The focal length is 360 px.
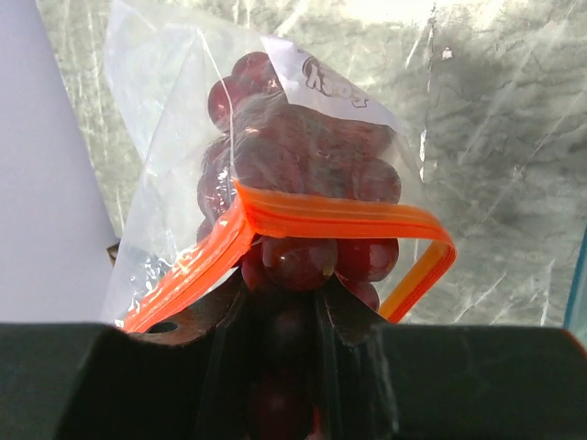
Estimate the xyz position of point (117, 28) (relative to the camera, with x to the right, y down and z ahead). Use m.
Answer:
(-0.183, -0.190, 0.357)

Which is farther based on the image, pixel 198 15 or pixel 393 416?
pixel 198 15

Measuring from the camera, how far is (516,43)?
16.9 centimetres

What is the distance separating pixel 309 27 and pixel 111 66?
0.891 ft

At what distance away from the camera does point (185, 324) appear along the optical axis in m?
0.077

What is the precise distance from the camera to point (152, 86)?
0.356 metres

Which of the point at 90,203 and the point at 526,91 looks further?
the point at 90,203

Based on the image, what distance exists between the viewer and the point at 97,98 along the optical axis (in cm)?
44.5

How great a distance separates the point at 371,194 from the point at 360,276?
0.028 metres

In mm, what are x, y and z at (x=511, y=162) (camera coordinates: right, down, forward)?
(112, -29, 190)

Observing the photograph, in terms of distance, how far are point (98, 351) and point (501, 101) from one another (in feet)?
0.669

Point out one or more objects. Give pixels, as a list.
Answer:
- clear zip-top bag (175, 137)

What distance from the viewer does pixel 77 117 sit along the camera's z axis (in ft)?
1.655

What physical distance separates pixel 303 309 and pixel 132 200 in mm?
454

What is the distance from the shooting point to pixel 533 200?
190 mm

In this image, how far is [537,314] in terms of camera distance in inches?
8.36

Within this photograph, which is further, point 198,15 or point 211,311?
point 198,15

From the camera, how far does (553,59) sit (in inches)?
6.40
